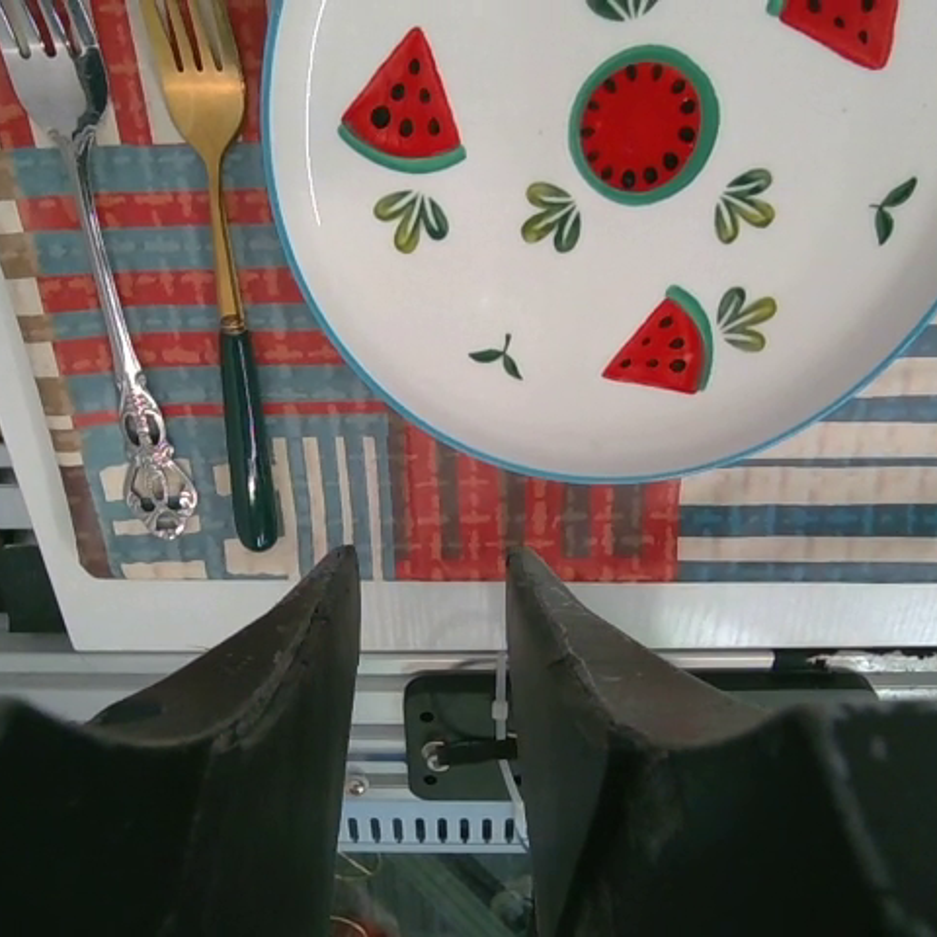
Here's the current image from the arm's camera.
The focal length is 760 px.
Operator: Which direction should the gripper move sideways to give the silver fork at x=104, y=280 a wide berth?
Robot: Right.
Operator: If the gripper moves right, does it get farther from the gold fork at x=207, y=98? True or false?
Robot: True.
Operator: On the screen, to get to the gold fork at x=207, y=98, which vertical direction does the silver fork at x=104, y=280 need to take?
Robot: Up.
